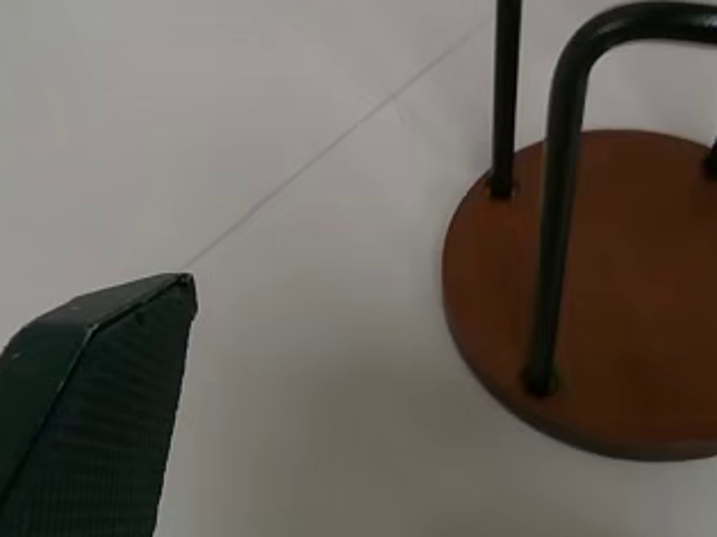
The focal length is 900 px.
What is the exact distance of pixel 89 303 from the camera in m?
0.093

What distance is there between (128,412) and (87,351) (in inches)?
0.42

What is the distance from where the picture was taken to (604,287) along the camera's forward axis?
0.240 meters

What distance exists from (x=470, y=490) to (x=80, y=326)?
0.153 metres

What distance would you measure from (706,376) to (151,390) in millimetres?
168

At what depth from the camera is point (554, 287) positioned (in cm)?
19.3

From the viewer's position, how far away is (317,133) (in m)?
0.297

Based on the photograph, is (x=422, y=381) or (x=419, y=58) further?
(x=419, y=58)

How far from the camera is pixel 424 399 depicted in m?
0.233

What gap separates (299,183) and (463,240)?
5.9cm

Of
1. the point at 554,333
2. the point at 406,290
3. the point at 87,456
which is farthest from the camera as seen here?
the point at 406,290

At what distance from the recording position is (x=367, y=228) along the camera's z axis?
0.885 feet

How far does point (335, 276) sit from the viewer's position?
0.853ft

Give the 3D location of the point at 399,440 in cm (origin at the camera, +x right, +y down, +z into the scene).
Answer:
(1.0, 4.3, 22.5)

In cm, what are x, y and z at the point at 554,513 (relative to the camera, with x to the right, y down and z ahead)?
(4.6, 5.8, 21.1)

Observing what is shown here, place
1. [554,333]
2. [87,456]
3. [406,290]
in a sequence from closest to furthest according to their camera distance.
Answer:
[87,456], [554,333], [406,290]

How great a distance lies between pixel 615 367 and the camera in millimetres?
225

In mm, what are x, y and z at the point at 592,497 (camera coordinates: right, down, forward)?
(56, 54, 213)

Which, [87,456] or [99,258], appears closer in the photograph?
[87,456]

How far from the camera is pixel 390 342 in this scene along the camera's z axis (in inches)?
9.62

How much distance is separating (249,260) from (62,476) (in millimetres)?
198

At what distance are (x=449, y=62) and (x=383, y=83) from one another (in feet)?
0.081
